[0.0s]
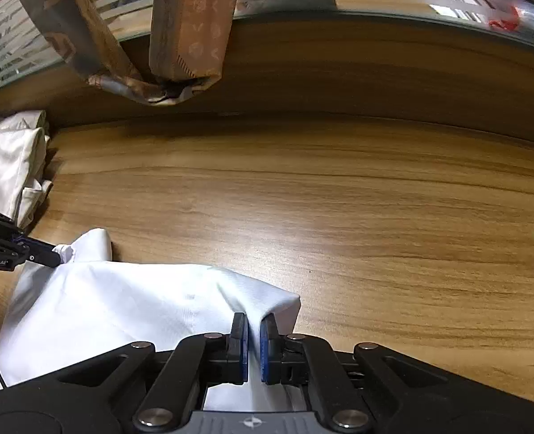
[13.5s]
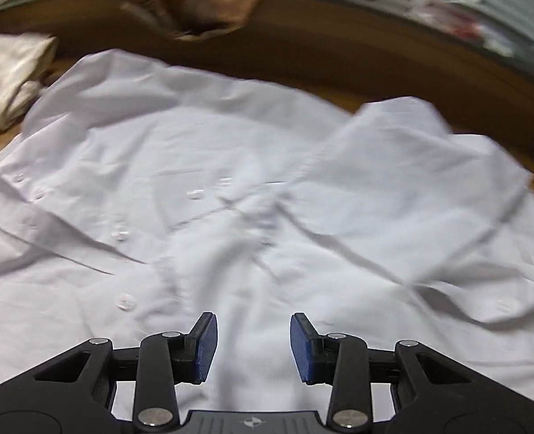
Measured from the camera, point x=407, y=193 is 29.2 centimetres away.
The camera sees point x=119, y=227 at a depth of 22.9 centimetres.
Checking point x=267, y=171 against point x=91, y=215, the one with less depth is point x=91, y=215.
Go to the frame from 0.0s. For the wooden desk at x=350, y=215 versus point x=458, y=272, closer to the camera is point x=458, y=272.
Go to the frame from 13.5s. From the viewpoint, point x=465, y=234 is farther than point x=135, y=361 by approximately 18.9 centimetres.
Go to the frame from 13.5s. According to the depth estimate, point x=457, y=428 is 4.7 centimetres from the camera.
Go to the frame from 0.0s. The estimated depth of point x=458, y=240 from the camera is 26.2 centimetres.
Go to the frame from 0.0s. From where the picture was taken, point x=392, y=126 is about 34.9 centimetres away.
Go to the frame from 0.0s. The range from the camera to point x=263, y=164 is 35.2 centimetres.
